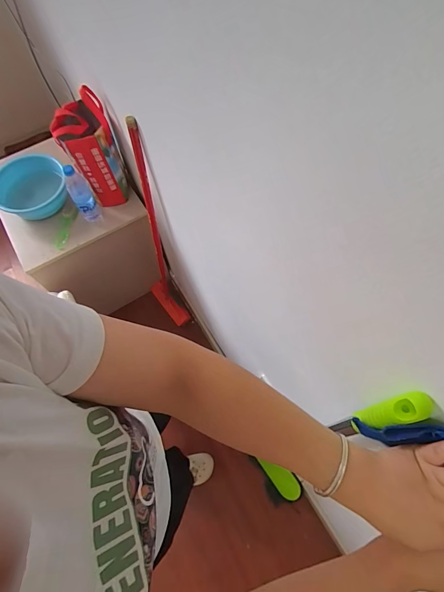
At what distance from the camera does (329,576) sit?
1.180 feet

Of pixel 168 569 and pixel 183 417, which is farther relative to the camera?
pixel 168 569

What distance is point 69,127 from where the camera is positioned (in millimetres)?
992

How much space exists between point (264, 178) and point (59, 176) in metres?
0.766

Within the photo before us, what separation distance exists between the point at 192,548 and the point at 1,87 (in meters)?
1.910

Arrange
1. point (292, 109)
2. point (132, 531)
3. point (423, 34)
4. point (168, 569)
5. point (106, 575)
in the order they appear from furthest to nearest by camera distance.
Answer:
point (168, 569) > point (292, 109) > point (423, 34) > point (132, 531) > point (106, 575)

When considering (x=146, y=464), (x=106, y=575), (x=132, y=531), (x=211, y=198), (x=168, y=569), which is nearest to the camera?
(x=106, y=575)

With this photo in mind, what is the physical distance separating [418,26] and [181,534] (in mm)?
1615

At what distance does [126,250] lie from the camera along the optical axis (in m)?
1.240

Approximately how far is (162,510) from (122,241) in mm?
921

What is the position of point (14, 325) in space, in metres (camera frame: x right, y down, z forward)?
(-0.141, 0.020, 0.229)

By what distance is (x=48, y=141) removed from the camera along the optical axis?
1.238m

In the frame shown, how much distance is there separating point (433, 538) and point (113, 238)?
1151 mm

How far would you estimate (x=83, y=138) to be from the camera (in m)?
0.946

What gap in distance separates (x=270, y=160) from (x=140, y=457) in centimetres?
58.6

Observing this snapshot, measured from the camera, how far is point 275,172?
708mm

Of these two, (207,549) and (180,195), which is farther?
(207,549)

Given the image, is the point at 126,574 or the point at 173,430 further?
the point at 173,430

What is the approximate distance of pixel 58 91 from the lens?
1.686m

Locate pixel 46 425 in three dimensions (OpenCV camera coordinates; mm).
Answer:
(-124, 91, 239)

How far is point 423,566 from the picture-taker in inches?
12.93

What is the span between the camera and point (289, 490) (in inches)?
48.85

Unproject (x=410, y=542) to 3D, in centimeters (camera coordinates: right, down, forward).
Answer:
(17.0, 22.2, 30.5)
